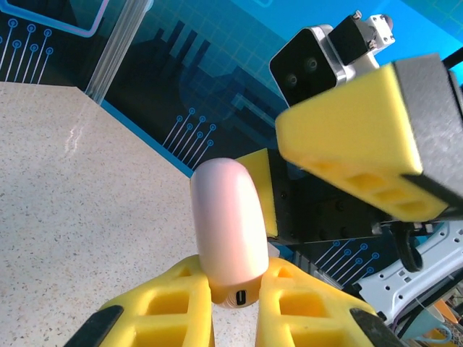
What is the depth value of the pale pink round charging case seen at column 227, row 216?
The camera is separated from the pale pink round charging case seen at column 227, row 216 by 78 mm.
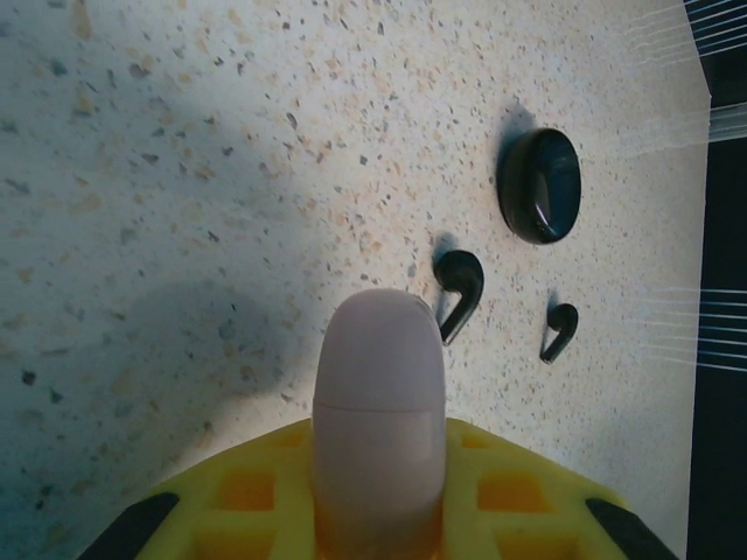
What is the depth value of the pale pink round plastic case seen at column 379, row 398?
The camera is separated from the pale pink round plastic case seen at column 379, row 398 by 63 mm.
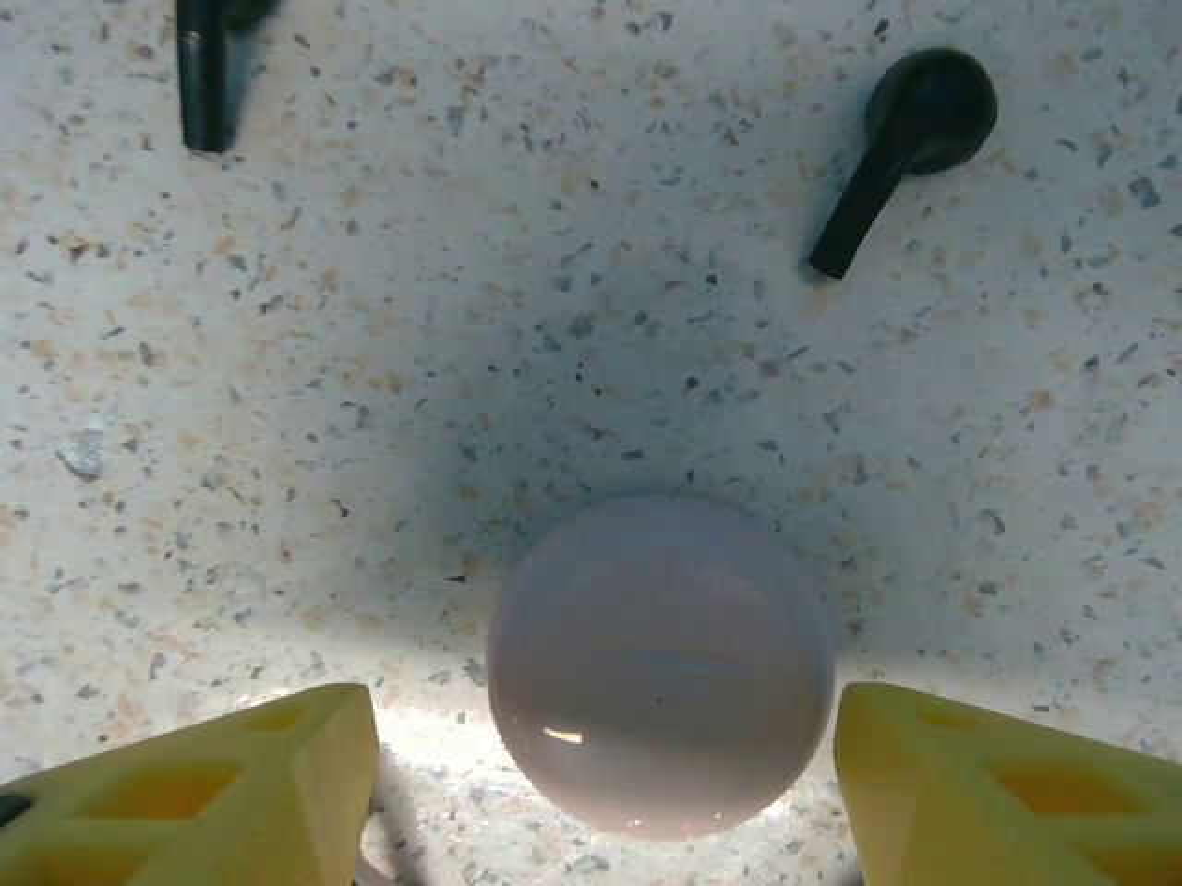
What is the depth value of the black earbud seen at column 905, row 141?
The camera is separated from the black earbud seen at column 905, row 141 by 95 mm.
